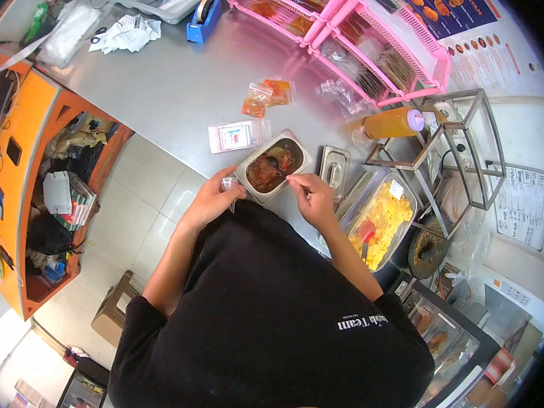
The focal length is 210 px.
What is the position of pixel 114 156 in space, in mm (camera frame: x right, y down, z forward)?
(-1120, -353, 1158)

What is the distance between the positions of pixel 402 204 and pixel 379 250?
0.578ft

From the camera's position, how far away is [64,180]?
0.858m

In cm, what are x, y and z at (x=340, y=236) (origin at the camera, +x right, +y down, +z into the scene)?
(15.1, 7.0, 43.9)

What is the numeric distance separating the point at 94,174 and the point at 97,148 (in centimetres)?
18.7

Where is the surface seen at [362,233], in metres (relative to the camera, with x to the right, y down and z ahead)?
(0.273, 0.087, 0.585)

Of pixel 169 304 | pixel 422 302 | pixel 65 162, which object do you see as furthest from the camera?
pixel 65 162

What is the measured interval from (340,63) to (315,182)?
483mm

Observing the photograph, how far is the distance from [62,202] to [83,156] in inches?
15.16

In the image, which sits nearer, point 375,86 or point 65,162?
point 375,86

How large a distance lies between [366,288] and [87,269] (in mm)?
2199

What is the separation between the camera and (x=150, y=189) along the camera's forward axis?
1382 mm

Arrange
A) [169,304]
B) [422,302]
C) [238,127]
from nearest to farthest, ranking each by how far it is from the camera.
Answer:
[169,304] < [238,127] < [422,302]

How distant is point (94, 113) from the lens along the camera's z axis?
775 millimetres

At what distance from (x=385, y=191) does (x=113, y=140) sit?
1528 millimetres

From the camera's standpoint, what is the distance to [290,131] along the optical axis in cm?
50.3

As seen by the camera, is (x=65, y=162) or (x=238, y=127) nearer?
(x=238, y=127)

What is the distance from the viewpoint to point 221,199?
378mm

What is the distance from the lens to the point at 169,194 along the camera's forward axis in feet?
4.579

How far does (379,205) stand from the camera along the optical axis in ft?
1.896

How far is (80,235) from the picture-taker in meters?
1.150

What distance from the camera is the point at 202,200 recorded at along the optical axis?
375 millimetres

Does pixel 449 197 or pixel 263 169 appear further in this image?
pixel 449 197
